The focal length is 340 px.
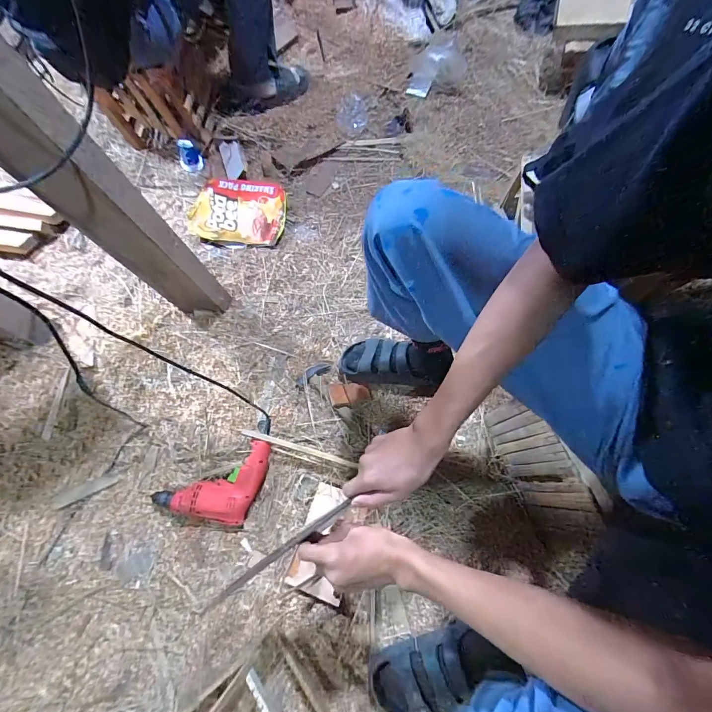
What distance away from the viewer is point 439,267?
0.383 m

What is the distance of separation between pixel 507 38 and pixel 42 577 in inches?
78.24

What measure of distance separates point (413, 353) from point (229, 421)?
0.453m

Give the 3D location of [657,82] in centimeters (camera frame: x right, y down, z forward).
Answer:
(37.6, -34.0, 42.6)

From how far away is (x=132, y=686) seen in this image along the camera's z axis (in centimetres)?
63.5

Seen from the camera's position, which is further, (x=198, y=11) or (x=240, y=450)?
(x=198, y=11)

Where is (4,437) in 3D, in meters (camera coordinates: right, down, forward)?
(-0.799, 0.186, 0.778)

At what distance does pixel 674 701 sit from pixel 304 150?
130.3cm

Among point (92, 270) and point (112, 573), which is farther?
point (92, 270)

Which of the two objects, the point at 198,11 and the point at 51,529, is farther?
the point at 198,11

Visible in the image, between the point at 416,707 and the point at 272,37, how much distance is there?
1.792 metres

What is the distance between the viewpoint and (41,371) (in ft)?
2.733

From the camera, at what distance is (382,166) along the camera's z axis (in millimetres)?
1096

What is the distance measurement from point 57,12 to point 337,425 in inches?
43.68

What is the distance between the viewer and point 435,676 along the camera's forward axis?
0.574m

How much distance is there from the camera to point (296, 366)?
85.2 cm

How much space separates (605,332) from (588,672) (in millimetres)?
314

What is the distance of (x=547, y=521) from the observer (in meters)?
0.625

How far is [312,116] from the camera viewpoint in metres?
1.166

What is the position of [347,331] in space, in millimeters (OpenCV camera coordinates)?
(-22, -62, 883)

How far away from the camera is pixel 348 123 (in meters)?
1.156

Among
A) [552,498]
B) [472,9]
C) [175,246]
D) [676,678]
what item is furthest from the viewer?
[472,9]

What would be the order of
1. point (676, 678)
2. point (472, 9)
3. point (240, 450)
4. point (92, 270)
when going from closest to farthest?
point (676, 678), point (240, 450), point (92, 270), point (472, 9)
